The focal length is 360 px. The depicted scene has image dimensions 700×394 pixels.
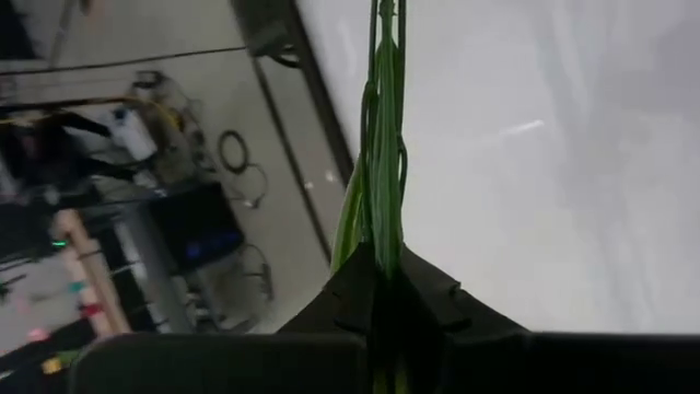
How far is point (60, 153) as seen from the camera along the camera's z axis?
8.138ft

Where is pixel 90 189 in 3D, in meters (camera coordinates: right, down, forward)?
(-1.913, -0.079, 2.555)

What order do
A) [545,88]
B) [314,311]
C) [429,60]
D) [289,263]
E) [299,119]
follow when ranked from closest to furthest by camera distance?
[314,311] → [545,88] → [429,60] → [299,119] → [289,263]

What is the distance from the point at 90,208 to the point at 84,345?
34.10 inches

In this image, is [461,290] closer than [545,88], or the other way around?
[461,290]

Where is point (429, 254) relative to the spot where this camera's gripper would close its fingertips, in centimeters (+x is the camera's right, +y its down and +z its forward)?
(8.9, 5.0, 34.9)

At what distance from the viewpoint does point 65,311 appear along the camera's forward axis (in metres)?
2.254

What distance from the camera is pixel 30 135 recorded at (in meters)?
2.310

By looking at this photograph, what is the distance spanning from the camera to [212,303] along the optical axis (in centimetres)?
274.2

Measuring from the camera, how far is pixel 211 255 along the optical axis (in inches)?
91.95

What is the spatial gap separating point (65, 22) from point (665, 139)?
4804mm

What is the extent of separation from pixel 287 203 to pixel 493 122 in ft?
5.946

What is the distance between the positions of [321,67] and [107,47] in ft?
11.499

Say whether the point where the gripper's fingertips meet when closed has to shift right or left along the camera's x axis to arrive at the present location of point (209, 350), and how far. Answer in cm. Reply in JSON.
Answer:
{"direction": "left", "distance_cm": 2.4}

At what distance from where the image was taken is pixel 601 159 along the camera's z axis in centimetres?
30.5

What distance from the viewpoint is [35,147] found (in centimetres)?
232.2

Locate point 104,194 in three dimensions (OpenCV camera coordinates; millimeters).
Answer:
(-1871, -48, 2644)

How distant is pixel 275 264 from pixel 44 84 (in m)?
2.937

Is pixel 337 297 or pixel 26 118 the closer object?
pixel 337 297

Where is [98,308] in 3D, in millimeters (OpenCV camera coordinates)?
(-1541, 651, 2127)

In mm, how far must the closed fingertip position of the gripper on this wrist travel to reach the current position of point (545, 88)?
287

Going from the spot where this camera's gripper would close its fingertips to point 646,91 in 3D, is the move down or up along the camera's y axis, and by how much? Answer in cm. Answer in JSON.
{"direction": "up", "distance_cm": 10.4}

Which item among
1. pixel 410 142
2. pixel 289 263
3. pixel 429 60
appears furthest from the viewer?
pixel 289 263

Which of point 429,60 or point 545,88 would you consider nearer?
point 545,88

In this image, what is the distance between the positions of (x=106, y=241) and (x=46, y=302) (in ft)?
1.609

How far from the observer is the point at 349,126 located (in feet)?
1.549

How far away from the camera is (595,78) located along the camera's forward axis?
0.289 metres
